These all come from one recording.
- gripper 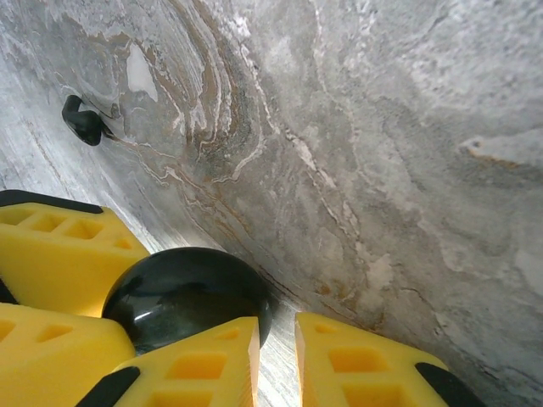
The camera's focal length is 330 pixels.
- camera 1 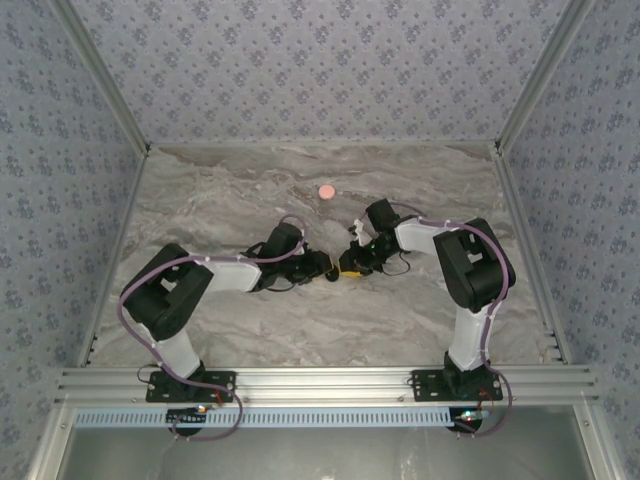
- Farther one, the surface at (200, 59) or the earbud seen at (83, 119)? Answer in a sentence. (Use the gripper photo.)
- Looking at the surface at (200, 59) and the earbud seen at (83, 119), the one further back is the earbud seen at (83, 119).
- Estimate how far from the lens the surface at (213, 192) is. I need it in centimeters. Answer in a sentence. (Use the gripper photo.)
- The surface at (213, 192) has a depth from the camera of 11 cm.
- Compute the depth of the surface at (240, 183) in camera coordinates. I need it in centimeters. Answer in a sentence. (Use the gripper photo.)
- Judging by eye, the surface at (240, 183) is 10 cm from the camera.
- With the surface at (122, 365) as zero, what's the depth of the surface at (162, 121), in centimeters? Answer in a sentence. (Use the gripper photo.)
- Depth-wise, the surface at (162, 121) exceeds the surface at (122, 365) by 5 cm.
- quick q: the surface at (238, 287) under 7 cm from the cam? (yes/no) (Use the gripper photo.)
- No.
